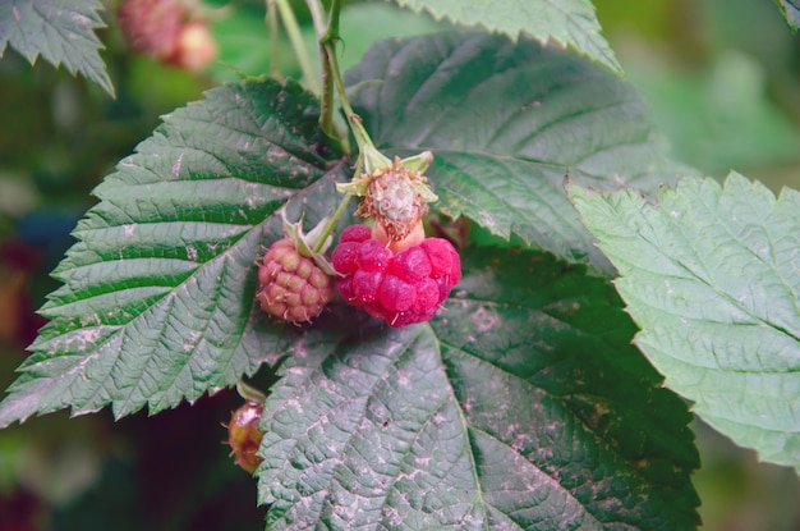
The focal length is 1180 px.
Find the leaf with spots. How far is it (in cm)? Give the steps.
Pixel: (510, 131)
Opposite edges: (349, 72), (656, 187)
Apparent size = √((656 − 349)² + (187 − 72)²) = 328 px
Actual size ≈ 5.7 cm
Depth = focal length × actual size ÷ apparent size = 1180 × 5.7 ÷ 328 = 20.5 cm
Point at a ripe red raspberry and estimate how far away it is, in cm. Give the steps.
Pixel: (395, 275)
Opposite edges: (334, 265), (455, 284)
Apparent size = √((455 − 334)² + (284 − 265)²) = 122 px
Actual size ≈ 1.8 cm
Depth = focal length × actual size ÷ apparent size = 1180 × 1.8 ÷ 122 = 17.4 cm
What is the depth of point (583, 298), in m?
0.190
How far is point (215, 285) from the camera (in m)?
0.180
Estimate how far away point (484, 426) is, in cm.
18.3
